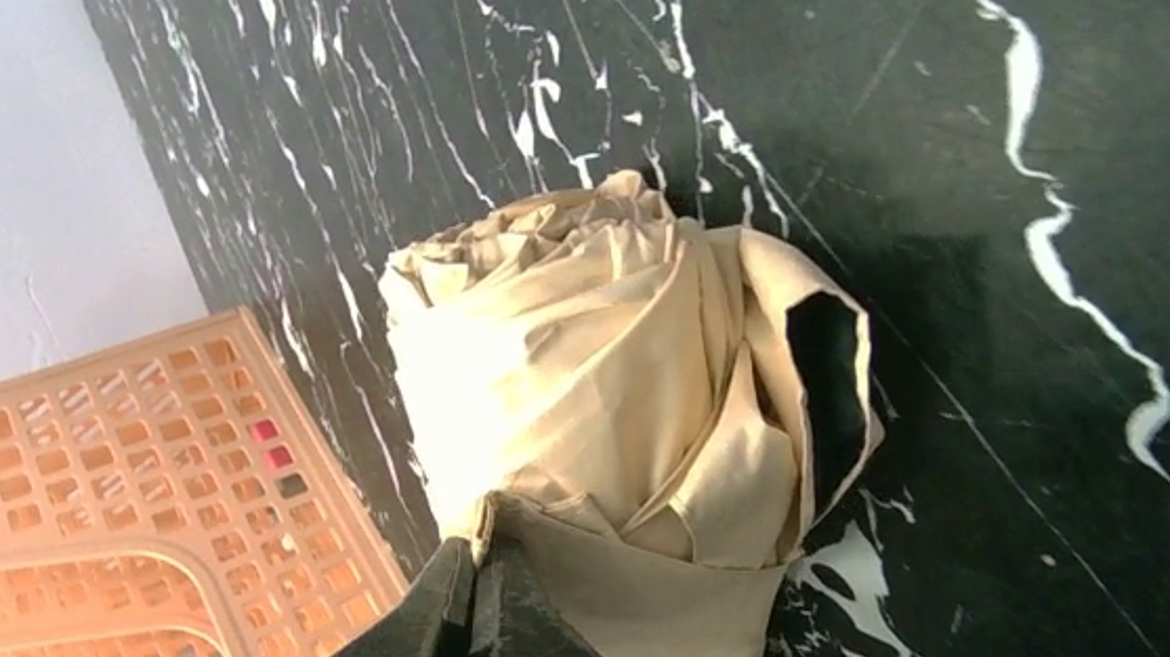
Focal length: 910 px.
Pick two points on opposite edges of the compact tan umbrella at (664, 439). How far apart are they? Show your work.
True span ≈ 7.7 cm
Opposite edges: (388, 304), (816, 514)
Span in the image = √((816 − 388)² + (514 − 304)²) = 477 px
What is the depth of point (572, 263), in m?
0.13
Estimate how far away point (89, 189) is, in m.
0.72
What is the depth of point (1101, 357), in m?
0.10
